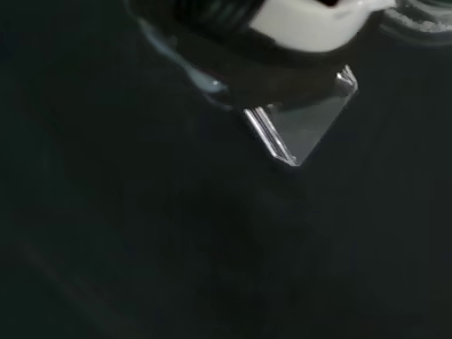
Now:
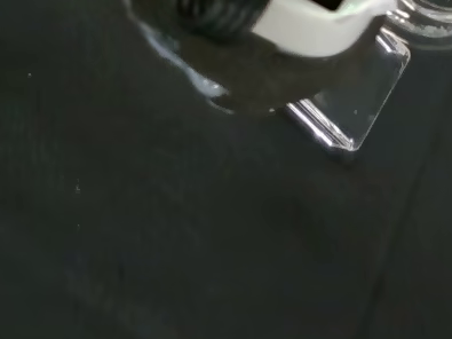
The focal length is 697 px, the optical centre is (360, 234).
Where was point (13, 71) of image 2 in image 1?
[10, 36]
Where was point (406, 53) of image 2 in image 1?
[354, 81]
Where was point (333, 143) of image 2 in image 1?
[279, 156]
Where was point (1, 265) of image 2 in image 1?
out of view
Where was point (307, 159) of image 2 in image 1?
[254, 168]
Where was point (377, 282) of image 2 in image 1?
[292, 290]
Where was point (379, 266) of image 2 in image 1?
[296, 276]
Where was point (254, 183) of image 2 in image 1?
[205, 183]
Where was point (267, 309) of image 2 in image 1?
[195, 302]
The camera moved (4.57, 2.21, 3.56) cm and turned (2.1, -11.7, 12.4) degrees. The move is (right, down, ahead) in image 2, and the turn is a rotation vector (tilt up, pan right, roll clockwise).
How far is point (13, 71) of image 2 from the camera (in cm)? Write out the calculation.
Same point in image 1: (10, 36)
Lens distortion: small
Corrected for the turn = (10, 36) rotated by (-2.1, 11.7, -12.4) degrees = (147, 136)
Parallax in x = 147 − 13 = 134 px
Pixels from centre = 147 − 360 = -213 px
Depth = (focal length × move right − pixels from centre × move ahead) ÷ parallax = (697 × 4.57 − (-213) × 3.56) ÷ 134 = (3185.29 − (-758.28)) ÷ 134 = 3943.57 ÷ 134 = 29.4 cm
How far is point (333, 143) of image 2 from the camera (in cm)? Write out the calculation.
Same point in image 1: (279, 156)
Lens distortion: small
Corrected for the turn = (279, 156) rotated by (-2.1, 11.7, -12.4) degrees = (409, 186)
Parallax in x = 409 − 333 = 76 px
Pixels from centre = 409 − 360 = 49 px
Depth = (focal length × move right − pixels from centre × move ahead) ÷ parallax = (697 × 4.57 − 49 × 3.56) ÷ 76 = (3185.29 − 174.44) ÷ 76 = 3010.85 ÷ 76 = 39.6 cm
